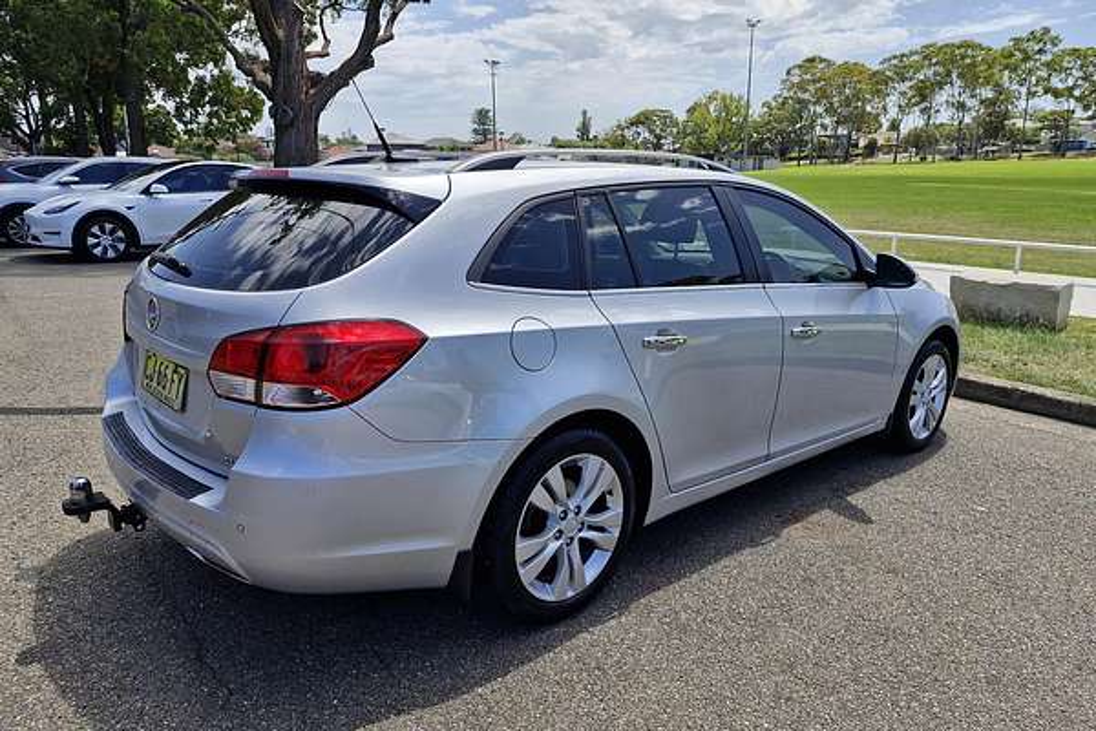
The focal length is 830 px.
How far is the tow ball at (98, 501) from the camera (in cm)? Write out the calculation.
Edges: (67, 492), (146, 525)
Actual span ≈ 28.9 cm
Span in the image = √((146 − 67)² + (525 − 492)²) = 86 px
Distance = focal length × actual span / span in the image = 830 × 28.9 / 86 = 278.9 cm
